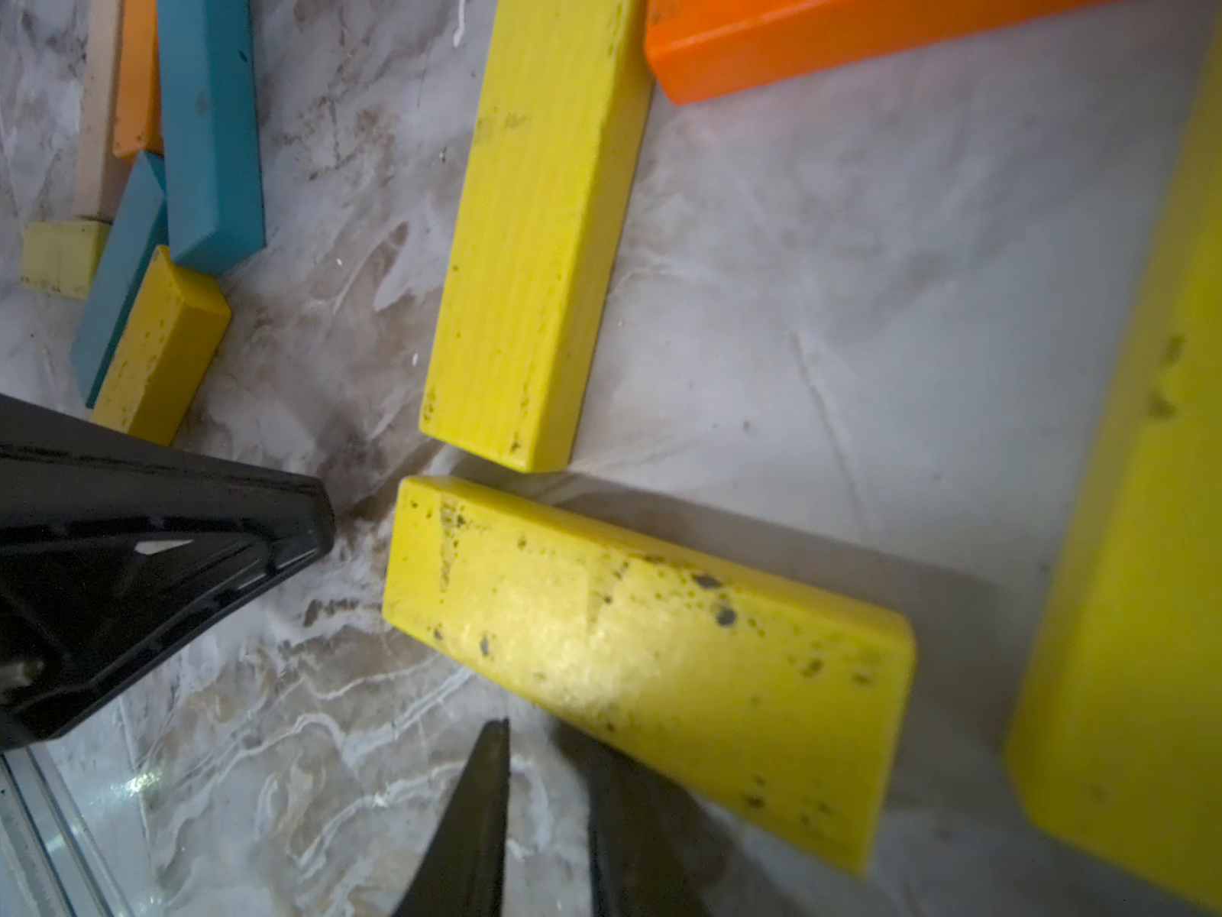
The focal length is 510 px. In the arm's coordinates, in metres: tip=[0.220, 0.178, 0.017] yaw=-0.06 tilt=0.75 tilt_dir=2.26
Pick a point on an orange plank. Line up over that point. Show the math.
Orange plank: pixel (722, 46)
Spot straight below the gripper: (569, 736)
Gap right in the image ≈ 0.034 m
Gap up in the image ≈ 0.105 m
Image right, in the arm's axes = (cos(yaw), sin(yaw)) = (cos(-0.06), sin(-0.06)) = (0.998, -0.060)
Image up, in the arm's axes = (-sin(yaw), cos(yaw)) = (0.060, 0.998)
Move = gap right × image right + gap up × image up = 0.034 × (0.998, -0.060) + 0.105 × (0.060, 0.998) = (0.040, 0.103) m
Goal = tip + move = (0.220, 0.178) + (0.040, 0.103) = (0.260, 0.281) m
Length of the move = √(0.040² + 0.103²) = 0.110 m
Lined up before the move (within 0.02 m)? 0.110 ≥ 0.02, so no
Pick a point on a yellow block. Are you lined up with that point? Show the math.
Yellow block: pixel (741, 676)
Spot straight below the gripper: (569, 736)
Gap right in the image ≈ 0.036 m
Gap up in the image ≈ 0.022 m
Image right, in the arm's axes = (cos(yaw), sin(yaw)) = (cos(-0.06), sin(-0.06)) = (0.998, -0.060)
Image up, in the arm's axes = (-sin(yaw), cos(yaw)) = (0.060, 0.998)
Move = gap right × image right + gap up × image up = 0.036 × (0.998, -0.060) + 0.022 × (0.060, 0.998) = (0.037, 0.020) m
Goal = tip + move = (0.220, 0.178) + (0.037, 0.020) = (0.257, 0.198) m
Length of the move = √(0.037² + 0.020²) = 0.042 m
Lined up (within 0.02 m)? 0.042 ≥ 0.02, so no
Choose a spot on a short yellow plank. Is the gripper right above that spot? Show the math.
Short yellow plank: pixel (182, 313)
Spot straight below the gripper: (569, 736)
Gap right in the image ≈ -0.128 m
Gap up in the image ≈ 0.095 m
Image right, in the arm's axes = (cos(yaw), sin(yaw)) = (cos(-0.06), sin(-0.06)) = (0.998, -0.060)
Image up, in the arm's axes = (-sin(yaw), cos(yaw)) = (0.060, 0.998)
Move = gap right × image right + gap up × image up = -0.128 × (0.998, -0.060) + 0.095 × (0.060, 0.998) = (-0.122, 0.102) m
Goal = tip + move = (0.220, 0.178) + (-0.122, 0.102) = (0.098, 0.280) m
Length of the move = √((-0.122)² + 0.102²) = 0.159 m
Lined up (within 0.02 m)? 0.159 ≥ 0.02, so no
